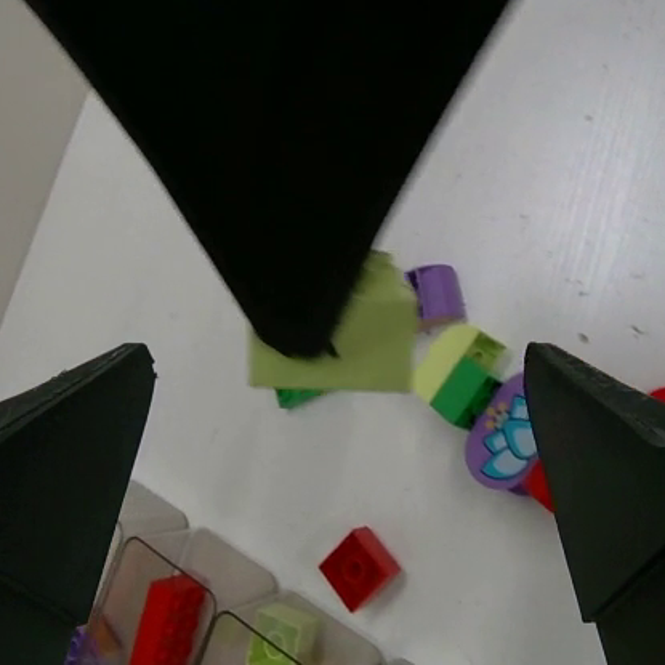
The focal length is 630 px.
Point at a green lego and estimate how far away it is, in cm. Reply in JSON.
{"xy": [465, 393], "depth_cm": 31.6}
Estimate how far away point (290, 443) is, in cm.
40.5
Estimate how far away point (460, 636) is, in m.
0.333
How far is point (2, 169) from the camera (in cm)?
52.4
